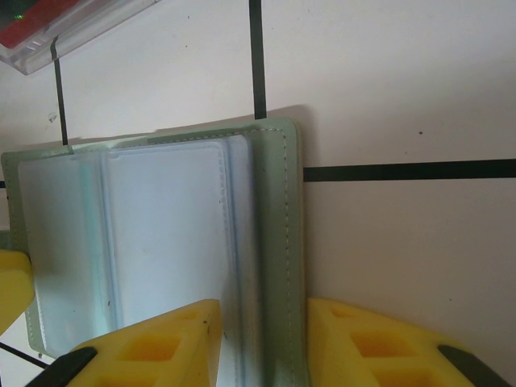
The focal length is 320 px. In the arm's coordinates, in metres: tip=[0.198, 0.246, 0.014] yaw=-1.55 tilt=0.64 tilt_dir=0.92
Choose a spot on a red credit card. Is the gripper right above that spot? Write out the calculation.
Red credit card: at (45, 11)
Where the gripper would land: (264, 314)
Error right in the picture ≈ -0.085 m
Error up in the picture ≈ 0.103 m
Picture right, in the arm's axes = (cos(yaw), sin(yaw)) = (cos(-1.55), sin(-1.55)) = (0.021, -1.000)
Picture up, in the arm's axes = (-sin(yaw), cos(yaw)) = (1.000, 0.021)
Move = error right × picture right + error up × picture up = -0.085 × (0.021, -1.000) + 0.103 × (1.000, 0.021) = (0.101, 0.087) m
Target = tip + move = (0.198, 0.246) + (0.101, 0.087) = (0.299, 0.333) m
Length of the move = √(0.101² + 0.087²) = 0.133 m
Lined up (within 0.02 m)? 0.133 ≥ 0.02, so no
